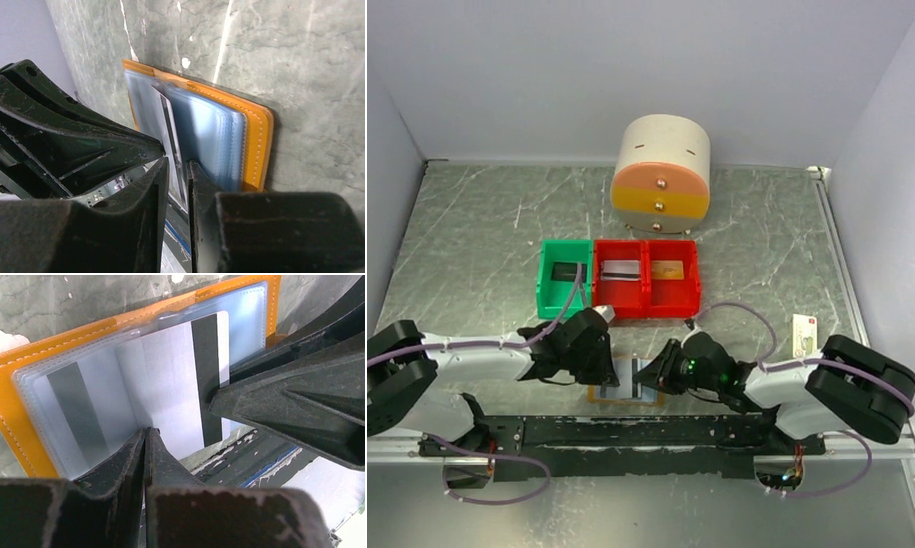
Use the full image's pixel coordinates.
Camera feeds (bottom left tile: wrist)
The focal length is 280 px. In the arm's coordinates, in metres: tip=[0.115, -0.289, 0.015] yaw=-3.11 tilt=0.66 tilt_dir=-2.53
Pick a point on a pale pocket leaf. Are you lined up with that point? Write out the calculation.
Pale pocket leaf: pixel (164, 380)
Spot straight below the gripper: (148, 425)
Error right in the picture ≈ 0.003 m
Error up in the picture ≈ 0.032 m
Picture right, in the arm's axes = (cos(yaw), sin(yaw)) = (cos(-3.11), sin(-3.11)) = (-1.000, -0.032)
Picture up, in the arm's axes = (-sin(yaw), cos(yaw)) = (0.032, -1.000)
Move = error right × picture right + error up × picture up = 0.003 × (-1.000, -0.032) + 0.032 × (0.032, -1.000) = (-0.002, -0.032) m
New position = tip + move = (0.115, -0.289) + (-0.002, -0.032) = (0.113, -0.321) m
Distance to move = √((-0.002)² + (-0.032)²) = 0.032 m
Lined up (within 0.02 m)? 0.032 ≥ 0.02, so no
